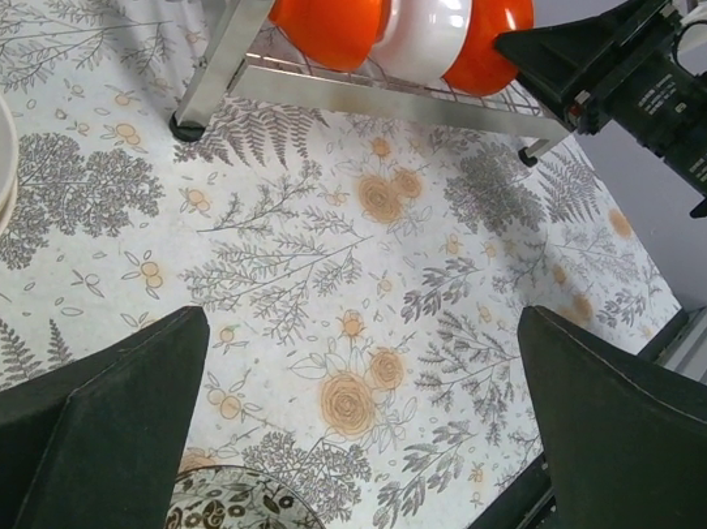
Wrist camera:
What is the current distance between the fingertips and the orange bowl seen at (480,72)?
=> about 36.9 centimetres
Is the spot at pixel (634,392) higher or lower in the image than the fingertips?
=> lower
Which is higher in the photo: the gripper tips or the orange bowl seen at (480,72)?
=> the orange bowl seen at (480,72)
